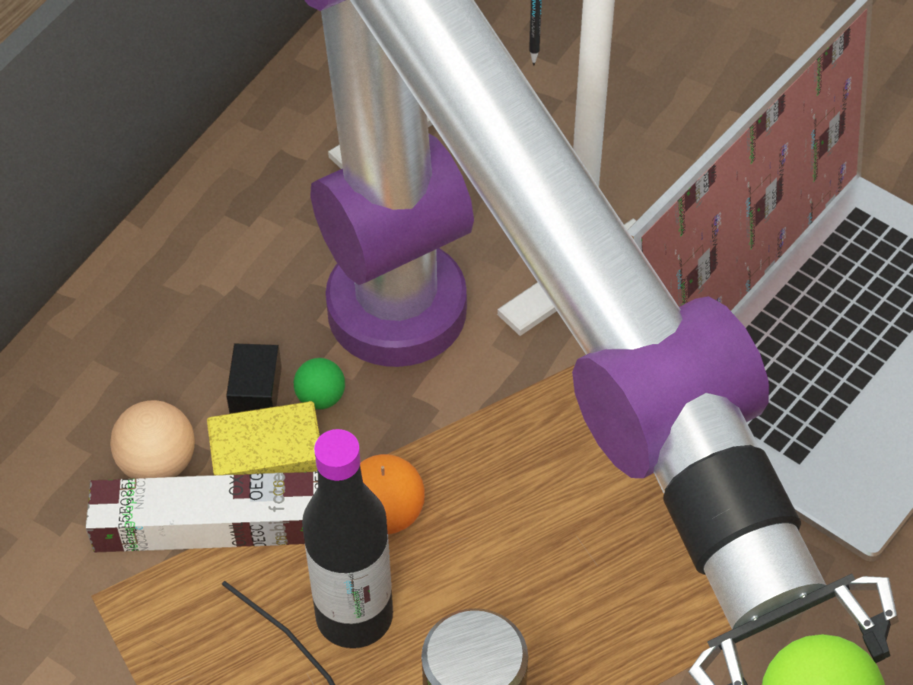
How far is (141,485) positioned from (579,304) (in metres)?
0.41

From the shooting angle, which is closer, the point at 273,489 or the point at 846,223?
the point at 273,489

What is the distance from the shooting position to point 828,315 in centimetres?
155.6

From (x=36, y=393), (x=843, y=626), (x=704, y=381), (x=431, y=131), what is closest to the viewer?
(x=704, y=381)

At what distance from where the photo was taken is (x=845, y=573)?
142.0cm

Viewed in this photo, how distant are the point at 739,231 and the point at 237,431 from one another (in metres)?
0.44

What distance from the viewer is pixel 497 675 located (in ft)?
4.09

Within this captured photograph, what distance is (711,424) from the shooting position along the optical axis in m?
1.19

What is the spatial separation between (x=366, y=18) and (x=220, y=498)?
40.4cm

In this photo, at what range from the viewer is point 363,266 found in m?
1.43

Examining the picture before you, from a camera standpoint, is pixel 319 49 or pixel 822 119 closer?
pixel 822 119

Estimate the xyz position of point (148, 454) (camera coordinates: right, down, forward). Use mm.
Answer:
(-241, 88, 1426)

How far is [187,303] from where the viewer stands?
1.58m

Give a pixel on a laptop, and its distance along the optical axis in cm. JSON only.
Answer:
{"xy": [809, 285], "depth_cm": 157.7}

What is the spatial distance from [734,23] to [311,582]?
0.77m

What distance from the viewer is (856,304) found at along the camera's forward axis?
61.60 inches

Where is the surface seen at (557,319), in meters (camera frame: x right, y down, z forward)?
(0.087, -0.020, 1.572)

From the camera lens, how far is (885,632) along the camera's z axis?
3.721 feet
